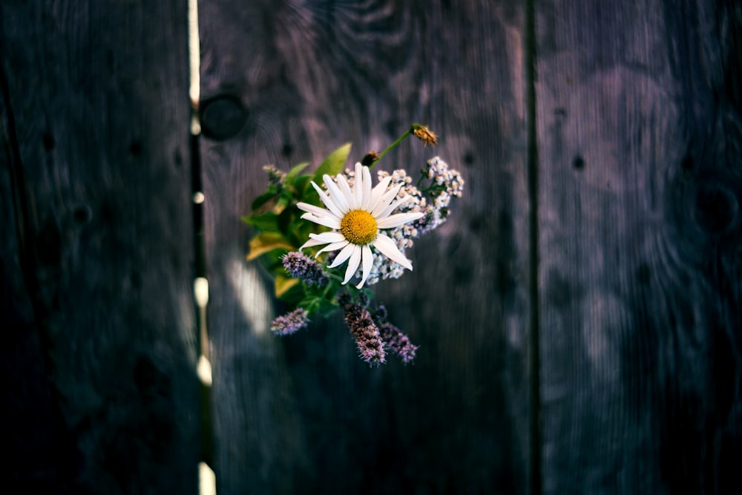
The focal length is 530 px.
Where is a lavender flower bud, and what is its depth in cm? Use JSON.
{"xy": [363, 331], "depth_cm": 23.5}
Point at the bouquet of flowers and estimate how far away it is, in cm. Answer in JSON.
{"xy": [347, 240], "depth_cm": 23.8}
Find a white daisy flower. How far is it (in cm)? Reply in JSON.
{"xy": [357, 222], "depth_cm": 23.5}
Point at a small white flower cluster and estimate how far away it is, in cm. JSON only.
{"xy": [415, 204], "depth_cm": 23.8}
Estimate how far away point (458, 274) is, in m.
0.354
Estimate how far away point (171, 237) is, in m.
0.349
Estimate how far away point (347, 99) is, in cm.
34.9
